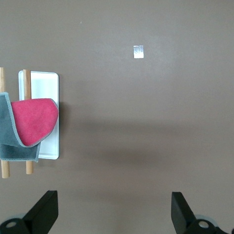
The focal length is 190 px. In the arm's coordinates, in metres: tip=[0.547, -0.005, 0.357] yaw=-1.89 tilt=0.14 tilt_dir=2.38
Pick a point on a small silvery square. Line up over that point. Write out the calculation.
Small silvery square: at (138, 50)
Where the gripper would land: (132, 114)
Error right in the image ≈ 0.019 m
Error up in the image ≈ 0.165 m
Image right, in the arm's axes = (cos(yaw), sin(yaw)) = (cos(-1.89), sin(-1.89)) = (-0.314, -0.949)
Image up, in the arm's axes = (-sin(yaw), cos(yaw)) = (0.949, -0.314)
Move = error right × image right + error up × image up = 0.019 × (-0.314, -0.949) + 0.165 × (0.949, -0.314) = (0.151, -0.070) m
Goal = tip + move = (0.547, -0.005) + (0.151, -0.070) = (0.698, -0.075) m
Length of the move = √(0.151² + (-0.070)²) = 0.166 m
Lined up before the move (within 0.02 m)? 0.166 ≥ 0.02, so no
